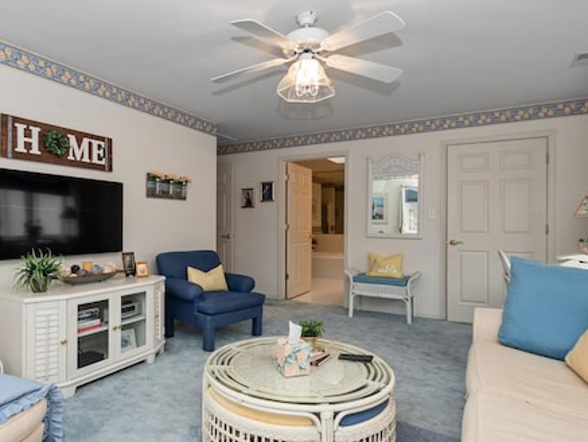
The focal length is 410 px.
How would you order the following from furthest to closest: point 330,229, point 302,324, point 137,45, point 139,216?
point 330,229 → point 139,216 → point 137,45 → point 302,324

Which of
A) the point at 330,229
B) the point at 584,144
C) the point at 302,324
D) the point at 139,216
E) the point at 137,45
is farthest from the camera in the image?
the point at 330,229

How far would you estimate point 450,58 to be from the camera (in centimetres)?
327

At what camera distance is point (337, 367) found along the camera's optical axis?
2.10m

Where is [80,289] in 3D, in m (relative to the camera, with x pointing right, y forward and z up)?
(-1.54, 2.73, -0.49)

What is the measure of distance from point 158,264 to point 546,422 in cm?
324

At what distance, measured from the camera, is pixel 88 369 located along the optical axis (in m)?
2.65

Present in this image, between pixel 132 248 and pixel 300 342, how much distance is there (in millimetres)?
2391

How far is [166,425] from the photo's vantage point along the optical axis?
7.23 feet

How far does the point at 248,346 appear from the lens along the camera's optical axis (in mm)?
2364

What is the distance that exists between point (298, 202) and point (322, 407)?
474 cm

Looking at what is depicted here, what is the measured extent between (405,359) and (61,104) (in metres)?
3.51

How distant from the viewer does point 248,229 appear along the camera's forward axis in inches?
242

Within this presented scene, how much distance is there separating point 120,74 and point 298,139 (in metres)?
2.94

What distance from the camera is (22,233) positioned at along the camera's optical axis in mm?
2690

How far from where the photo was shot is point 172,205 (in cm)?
428

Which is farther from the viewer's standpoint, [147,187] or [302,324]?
[147,187]

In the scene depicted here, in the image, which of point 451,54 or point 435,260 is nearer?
point 451,54

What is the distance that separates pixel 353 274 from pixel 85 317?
3338 millimetres

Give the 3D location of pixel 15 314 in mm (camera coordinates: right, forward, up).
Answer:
(-1746, 2335, -587)

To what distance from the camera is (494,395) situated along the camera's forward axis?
1.78 meters

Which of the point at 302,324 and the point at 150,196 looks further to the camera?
the point at 150,196

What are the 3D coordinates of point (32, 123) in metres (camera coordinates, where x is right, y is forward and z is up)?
(-1.95, 2.81, 0.73)
